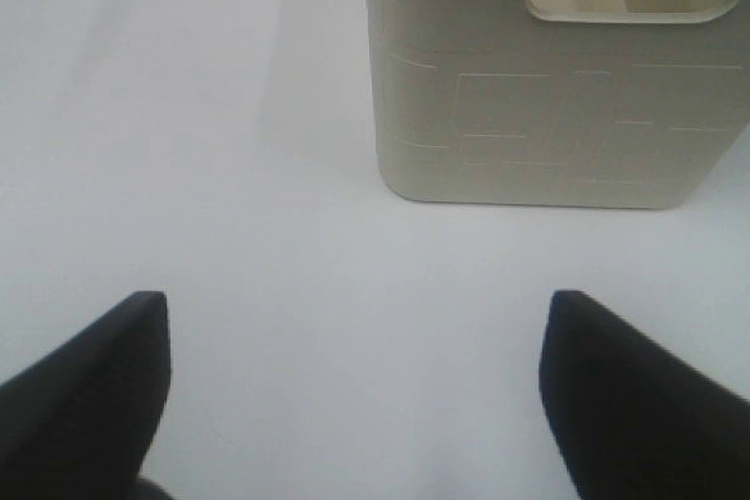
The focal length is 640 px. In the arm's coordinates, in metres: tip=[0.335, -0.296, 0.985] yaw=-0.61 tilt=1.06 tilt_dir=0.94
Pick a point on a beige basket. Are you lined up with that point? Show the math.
Beige basket: at (523, 116)
Where the gripper would land if it went straight down: below the image
Offset right in the image ≈ 0.103 m
Offset up in the image ≈ 0.195 m
Image right, in the arm's axes = (cos(yaw), sin(yaw)) = (cos(-0.61), sin(-0.61)) = (0.820, -0.573)
Image up, in the arm's axes = (-sin(yaw), cos(yaw)) = (0.573, 0.820)
Move = offset right × image right + offset up × image up = 0.103 × (0.820, -0.573) + 0.195 × (0.573, 0.820) = (0.196, 0.101) m
Goal = tip + move = (0.335, -0.296) + (0.196, 0.101) = (0.531, -0.195) m
Distance to move = √(0.196² + 0.101²) = 0.220 m
Lined up (within 0.02 m)? 0.220 ≥ 0.02, so no
